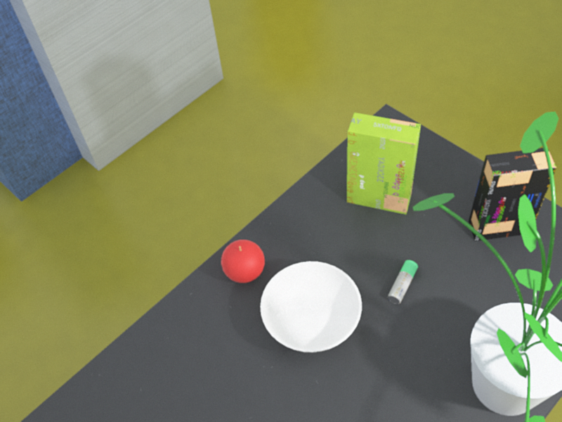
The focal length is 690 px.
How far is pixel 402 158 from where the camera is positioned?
103.6 centimetres

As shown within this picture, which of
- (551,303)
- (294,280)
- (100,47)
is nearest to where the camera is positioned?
(551,303)

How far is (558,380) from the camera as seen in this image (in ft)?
2.765

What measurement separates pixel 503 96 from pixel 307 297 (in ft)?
4.981

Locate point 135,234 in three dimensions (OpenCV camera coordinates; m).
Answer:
(-0.438, 0.071, 2.077)

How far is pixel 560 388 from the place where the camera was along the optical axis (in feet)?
2.746

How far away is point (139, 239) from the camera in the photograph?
6.776 feet

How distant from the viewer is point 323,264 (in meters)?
1.046

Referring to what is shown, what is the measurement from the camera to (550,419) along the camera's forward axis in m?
1.668

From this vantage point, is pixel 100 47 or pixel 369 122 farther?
pixel 100 47

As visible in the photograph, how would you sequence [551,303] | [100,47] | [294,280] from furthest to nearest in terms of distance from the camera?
[100,47]
[294,280]
[551,303]

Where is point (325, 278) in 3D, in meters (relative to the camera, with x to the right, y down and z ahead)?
(0.069, 0.103, 1.056)

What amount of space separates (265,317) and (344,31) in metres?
1.772

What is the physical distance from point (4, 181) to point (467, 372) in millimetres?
1676

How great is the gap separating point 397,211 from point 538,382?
0.387 m

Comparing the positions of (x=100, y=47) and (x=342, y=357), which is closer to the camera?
(x=342, y=357)

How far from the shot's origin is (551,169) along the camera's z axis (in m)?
0.714

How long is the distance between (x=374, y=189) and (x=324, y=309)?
0.705 ft

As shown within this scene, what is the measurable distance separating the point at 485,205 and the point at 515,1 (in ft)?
6.030

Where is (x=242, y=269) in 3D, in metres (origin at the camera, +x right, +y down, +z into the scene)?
(-0.058, 0.089, 1.045)

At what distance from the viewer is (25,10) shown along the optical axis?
5.672ft

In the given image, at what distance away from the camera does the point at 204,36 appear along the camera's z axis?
7.387ft
